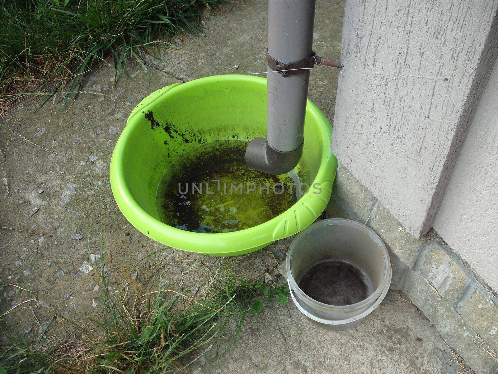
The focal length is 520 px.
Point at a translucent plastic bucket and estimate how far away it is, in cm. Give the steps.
Location: (344, 250)
Edges: (337, 219), (341, 329)
Size in the image = √((341 - 337)² + (329 - 219)²) = 110 px
Real size ≈ 23.1 cm
Depth = focal length · real size / size in the image = 520 · 23.1 / 110 = 109.2 cm
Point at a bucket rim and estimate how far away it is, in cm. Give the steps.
Location: (346, 223)
Edges: (289, 249), (390, 278)
Size in the image = √((390 - 289)² + (278 - 249)²) = 105 px
Real size ≈ 21.0 cm
Depth = focal length · real size / size in the image = 520 · 21.0 / 105 = 104.0 cm
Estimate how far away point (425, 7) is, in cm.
77.7
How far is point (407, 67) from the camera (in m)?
0.835
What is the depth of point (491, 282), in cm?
89.4
